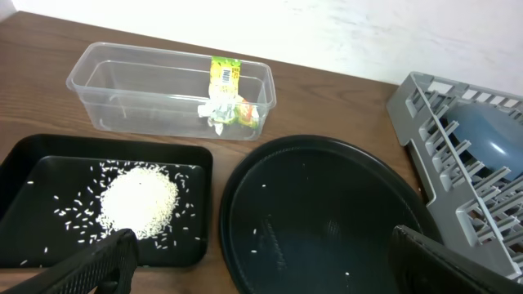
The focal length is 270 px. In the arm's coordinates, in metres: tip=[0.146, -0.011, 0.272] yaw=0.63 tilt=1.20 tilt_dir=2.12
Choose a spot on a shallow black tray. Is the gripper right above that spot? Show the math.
Shallow black tray: at (313, 193)
Where the gripper would land: below the image
Error right in the image ≈ 0.149 m
Error up in the image ≈ 0.209 m
Image right, in the arm's axes = (cos(yaw), sin(yaw)) = (cos(0.63), sin(0.63)) = (0.808, 0.589)
Image up, in the arm's axes = (-sin(yaw), cos(yaw)) = (-0.589, 0.808)
Move = error right × image right + error up × image up = 0.149 × (0.808, 0.589) + 0.209 × (-0.589, 0.808) = (-0.003, 0.257) m
Goal = tip + move = (0.146, -0.011) + (-0.003, 0.257) = (0.143, 0.246) m
Length of the move = √((-0.003)² + 0.257²) = 0.257 m
Lined up (within 0.02 m)? 0.257 ≥ 0.02, so no
